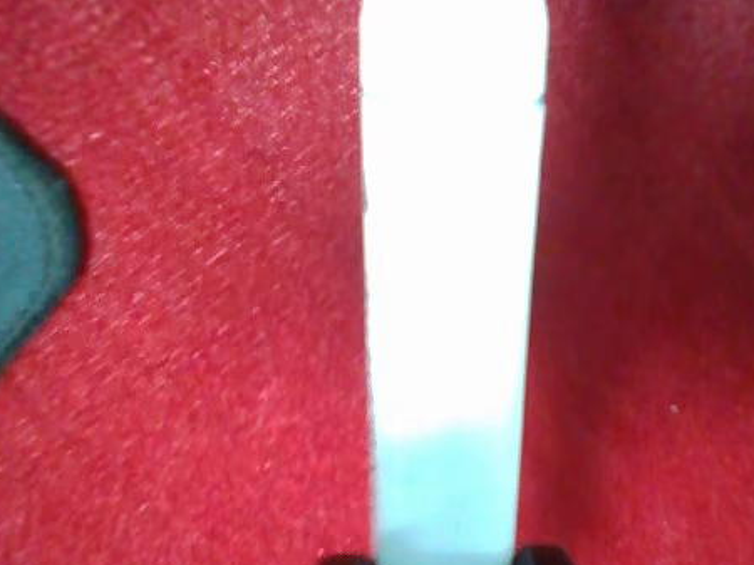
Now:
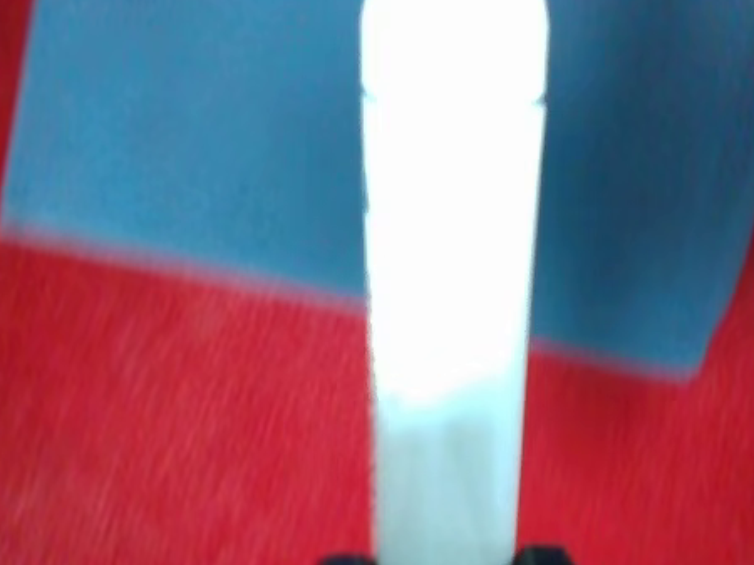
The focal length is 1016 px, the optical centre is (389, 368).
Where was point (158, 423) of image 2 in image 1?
out of view
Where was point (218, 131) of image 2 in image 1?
out of view
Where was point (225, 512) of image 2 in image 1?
out of view
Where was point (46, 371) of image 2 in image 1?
out of view
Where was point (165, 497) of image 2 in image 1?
out of view
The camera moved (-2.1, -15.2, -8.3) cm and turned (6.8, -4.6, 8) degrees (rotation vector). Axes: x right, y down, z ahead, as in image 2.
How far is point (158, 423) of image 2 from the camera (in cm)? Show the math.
Same point in image 1: out of view, so can't triangulate
Depth ≈ 25.0 cm
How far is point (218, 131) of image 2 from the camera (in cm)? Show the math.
Same point in image 1: out of view, so can't triangulate
Depth ≈ 21.7 cm
